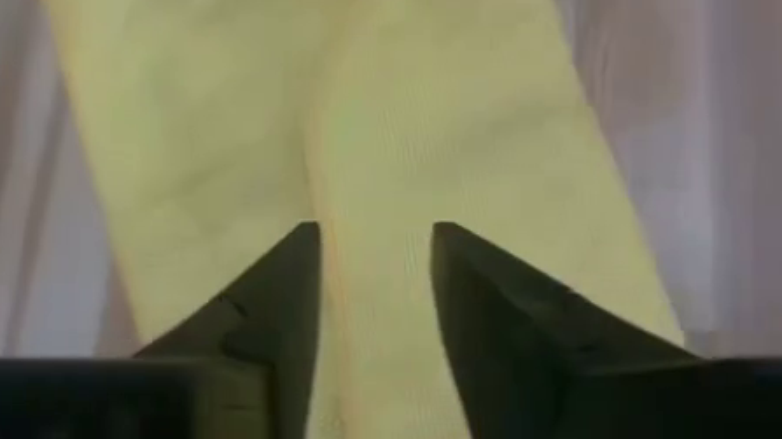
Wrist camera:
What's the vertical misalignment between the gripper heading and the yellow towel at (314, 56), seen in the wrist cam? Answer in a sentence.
Go 0.8cm up.
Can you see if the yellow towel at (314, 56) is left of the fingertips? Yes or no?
Yes
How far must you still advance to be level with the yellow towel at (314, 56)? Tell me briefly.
About 13.4cm, forward only.
